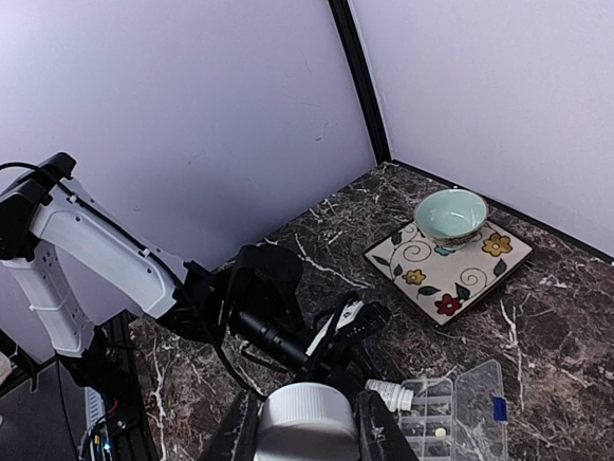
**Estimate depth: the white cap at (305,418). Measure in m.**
0.076 meters.

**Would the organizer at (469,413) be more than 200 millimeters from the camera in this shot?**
Yes.

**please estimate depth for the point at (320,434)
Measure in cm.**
7.7 centimeters.

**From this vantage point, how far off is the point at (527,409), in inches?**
13.1 inches.

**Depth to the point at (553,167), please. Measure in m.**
0.480 meters.

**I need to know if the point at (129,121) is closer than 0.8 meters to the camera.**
Yes.

